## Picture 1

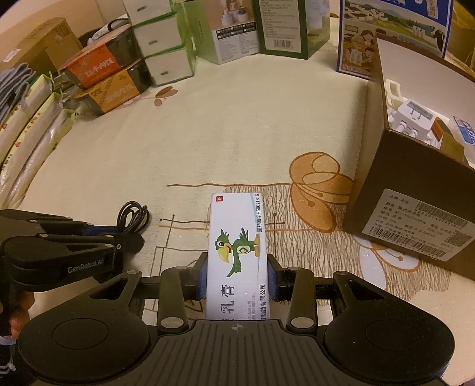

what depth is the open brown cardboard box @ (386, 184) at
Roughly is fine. 0.12 metres
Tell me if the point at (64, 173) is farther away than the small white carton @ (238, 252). yes
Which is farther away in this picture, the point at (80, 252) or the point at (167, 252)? the point at (167, 252)
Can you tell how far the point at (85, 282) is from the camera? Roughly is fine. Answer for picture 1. 0.20 metres
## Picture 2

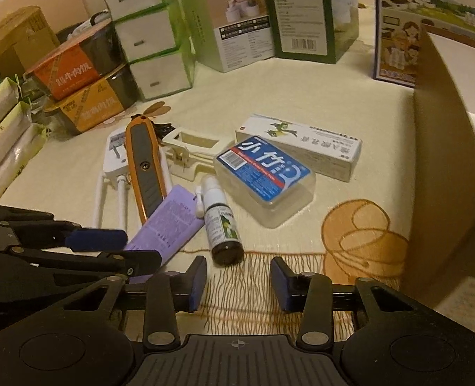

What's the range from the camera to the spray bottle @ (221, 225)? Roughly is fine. 0.20 metres
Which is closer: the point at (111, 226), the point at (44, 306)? the point at (44, 306)
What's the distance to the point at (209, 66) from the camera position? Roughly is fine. 0.51 metres
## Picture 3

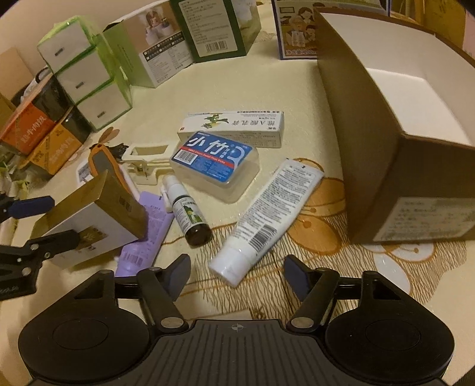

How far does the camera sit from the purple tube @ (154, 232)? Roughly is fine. 0.20 metres
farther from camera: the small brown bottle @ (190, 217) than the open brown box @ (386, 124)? yes
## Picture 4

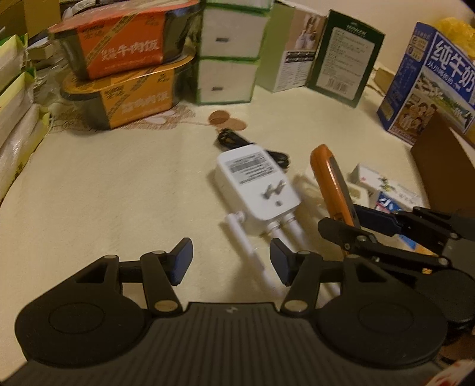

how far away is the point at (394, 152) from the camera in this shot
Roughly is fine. 0.35 metres
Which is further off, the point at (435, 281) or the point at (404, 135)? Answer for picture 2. the point at (404, 135)
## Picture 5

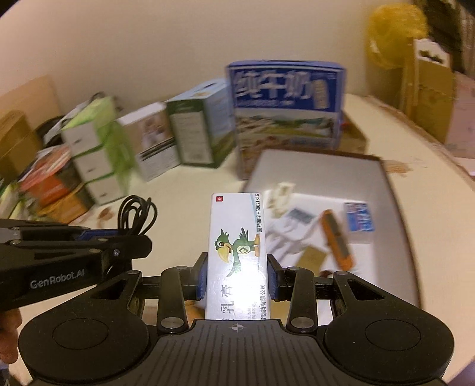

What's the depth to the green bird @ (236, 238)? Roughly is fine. 0.13 metres
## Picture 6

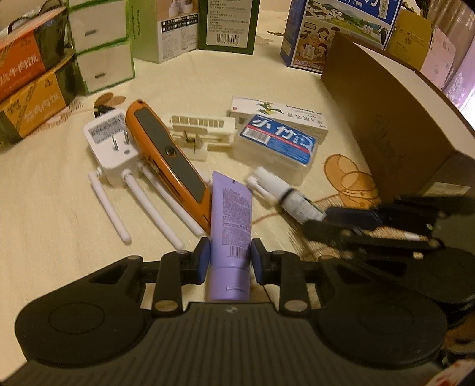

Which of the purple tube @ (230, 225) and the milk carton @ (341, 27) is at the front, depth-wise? the purple tube
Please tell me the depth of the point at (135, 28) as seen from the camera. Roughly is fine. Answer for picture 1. 0.31 metres
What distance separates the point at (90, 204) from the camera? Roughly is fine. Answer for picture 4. 0.20 metres
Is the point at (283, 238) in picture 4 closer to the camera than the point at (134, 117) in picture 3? yes
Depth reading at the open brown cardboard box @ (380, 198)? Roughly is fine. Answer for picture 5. 0.35 metres
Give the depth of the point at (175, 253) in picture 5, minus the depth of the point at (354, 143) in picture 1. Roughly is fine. 0.15 metres
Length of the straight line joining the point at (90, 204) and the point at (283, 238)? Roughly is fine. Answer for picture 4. 0.20 metres
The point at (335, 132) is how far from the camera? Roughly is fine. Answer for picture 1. 0.27 metres
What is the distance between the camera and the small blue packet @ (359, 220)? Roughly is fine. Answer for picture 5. 0.37 metres
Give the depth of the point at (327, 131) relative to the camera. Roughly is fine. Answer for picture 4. 0.35 metres
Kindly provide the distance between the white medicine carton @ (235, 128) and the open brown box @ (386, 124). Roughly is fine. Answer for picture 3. 0.18 metres
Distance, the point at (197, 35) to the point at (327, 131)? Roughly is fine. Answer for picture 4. 0.26 metres
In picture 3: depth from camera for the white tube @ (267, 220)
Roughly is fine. 0.18 metres
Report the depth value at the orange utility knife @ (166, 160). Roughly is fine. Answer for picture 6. 0.18 metres
